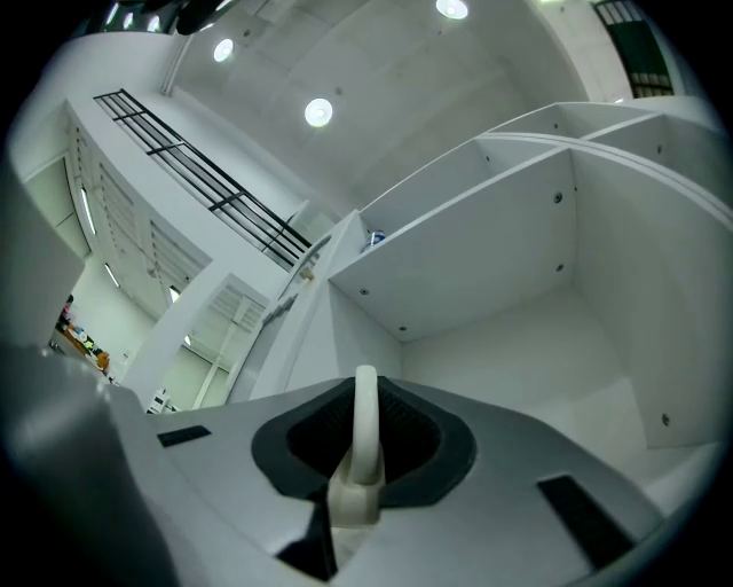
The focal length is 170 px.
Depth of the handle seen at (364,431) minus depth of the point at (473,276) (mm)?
-158 millimeters.
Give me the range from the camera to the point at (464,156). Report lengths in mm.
339 millimeters.
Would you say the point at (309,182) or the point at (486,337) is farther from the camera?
The point at (309,182).
